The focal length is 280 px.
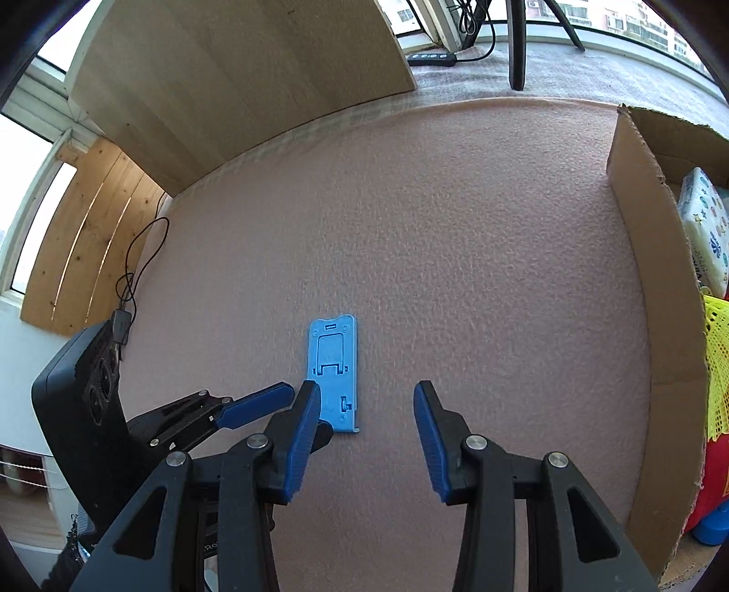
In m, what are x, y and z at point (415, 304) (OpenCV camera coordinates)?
(0.031, -0.007, 0.172)

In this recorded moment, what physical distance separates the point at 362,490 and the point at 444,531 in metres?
0.059

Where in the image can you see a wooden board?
(237, 86)

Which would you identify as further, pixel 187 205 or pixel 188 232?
pixel 187 205

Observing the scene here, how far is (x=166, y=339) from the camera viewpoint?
314 mm

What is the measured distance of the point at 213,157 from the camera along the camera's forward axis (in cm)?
37.0

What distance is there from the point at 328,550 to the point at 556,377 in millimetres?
190

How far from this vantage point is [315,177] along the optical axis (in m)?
0.252

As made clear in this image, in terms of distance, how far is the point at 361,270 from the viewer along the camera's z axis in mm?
197

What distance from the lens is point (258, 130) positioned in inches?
12.53

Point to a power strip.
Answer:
(431, 58)

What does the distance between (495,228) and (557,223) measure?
4.4cm

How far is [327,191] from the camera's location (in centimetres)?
23.8

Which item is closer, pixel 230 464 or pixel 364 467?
pixel 230 464

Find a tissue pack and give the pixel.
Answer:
[703,227]

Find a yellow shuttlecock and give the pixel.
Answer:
(717, 364)

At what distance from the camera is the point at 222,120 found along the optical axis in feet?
0.980

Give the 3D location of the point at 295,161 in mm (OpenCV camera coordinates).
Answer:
(-81, -176, 279)

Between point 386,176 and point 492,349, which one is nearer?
point 492,349

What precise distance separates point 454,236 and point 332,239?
3.77 inches

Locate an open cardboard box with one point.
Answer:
(656,291)

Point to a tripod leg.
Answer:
(517, 46)

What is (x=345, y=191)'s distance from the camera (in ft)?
0.745
